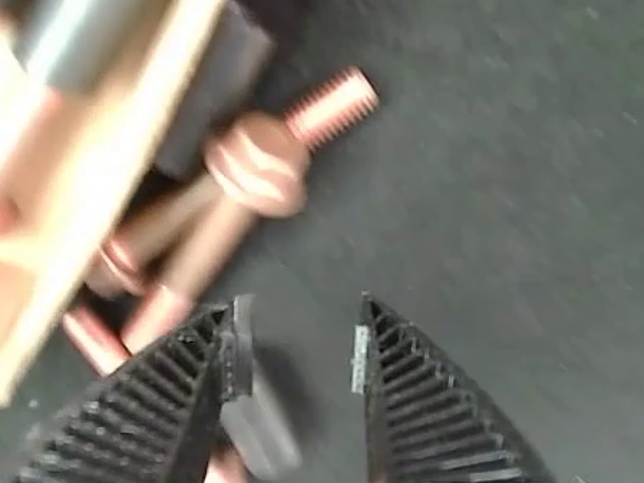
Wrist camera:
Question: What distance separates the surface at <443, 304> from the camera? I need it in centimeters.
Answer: About 17.9 centimeters from the camera.

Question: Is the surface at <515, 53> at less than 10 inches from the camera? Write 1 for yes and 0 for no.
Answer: 1

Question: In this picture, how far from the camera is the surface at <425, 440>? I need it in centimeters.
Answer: Around 8.9 centimeters.

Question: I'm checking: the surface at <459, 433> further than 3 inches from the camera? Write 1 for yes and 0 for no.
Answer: 1

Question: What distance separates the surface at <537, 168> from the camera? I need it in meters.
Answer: Depth: 0.159 meters.

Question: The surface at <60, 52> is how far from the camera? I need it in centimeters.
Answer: It's 12.8 centimeters away.

